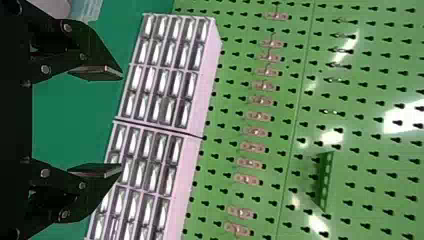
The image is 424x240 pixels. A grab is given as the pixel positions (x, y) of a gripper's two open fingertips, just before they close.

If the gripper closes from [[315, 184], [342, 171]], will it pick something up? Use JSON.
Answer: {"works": true}

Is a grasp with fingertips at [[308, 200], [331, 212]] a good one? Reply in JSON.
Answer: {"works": false, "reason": "off_balance"}

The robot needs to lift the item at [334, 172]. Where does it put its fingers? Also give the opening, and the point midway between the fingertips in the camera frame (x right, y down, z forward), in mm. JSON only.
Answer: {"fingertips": [[315, 179], [341, 184]], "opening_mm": 66, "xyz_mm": [313, 162, 582]}

